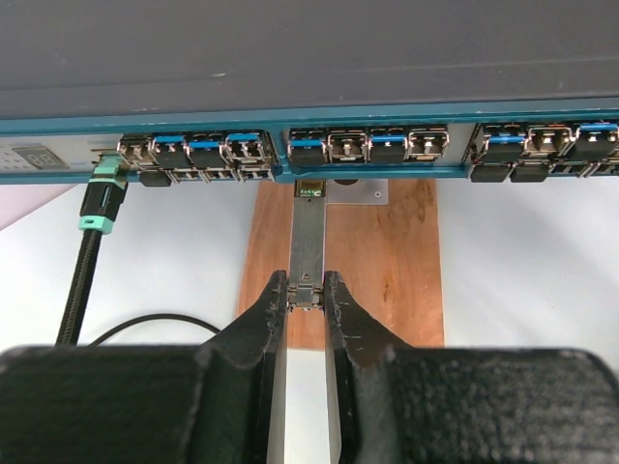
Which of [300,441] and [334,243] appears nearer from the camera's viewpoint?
[300,441]

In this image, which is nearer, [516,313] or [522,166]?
[522,166]

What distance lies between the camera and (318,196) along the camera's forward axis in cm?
15.0

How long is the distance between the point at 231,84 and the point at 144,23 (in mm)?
57

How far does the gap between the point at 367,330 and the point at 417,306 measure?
0.324m

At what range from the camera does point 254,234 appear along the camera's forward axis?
449mm

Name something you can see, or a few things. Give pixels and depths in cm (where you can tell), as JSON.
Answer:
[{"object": "teal-collared cable", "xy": [97, 208]}, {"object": "slim metal plug", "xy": [309, 232], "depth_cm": 14.4}]

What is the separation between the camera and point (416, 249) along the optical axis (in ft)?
1.364

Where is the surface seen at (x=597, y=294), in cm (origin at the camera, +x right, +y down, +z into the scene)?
(29.6, 6.2, 38.9)

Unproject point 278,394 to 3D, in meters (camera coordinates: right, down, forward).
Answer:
(-0.008, 0.036, 0.084)

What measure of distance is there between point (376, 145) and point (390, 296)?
28.9 centimetres

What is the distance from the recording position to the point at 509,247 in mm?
419

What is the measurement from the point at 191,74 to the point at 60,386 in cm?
13.5

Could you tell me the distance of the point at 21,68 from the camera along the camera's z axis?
155mm

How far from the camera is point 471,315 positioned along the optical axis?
0.394m

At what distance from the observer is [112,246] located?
0.473 m

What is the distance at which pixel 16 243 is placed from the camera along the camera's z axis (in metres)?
0.490

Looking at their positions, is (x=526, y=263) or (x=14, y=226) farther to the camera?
(x=14, y=226)
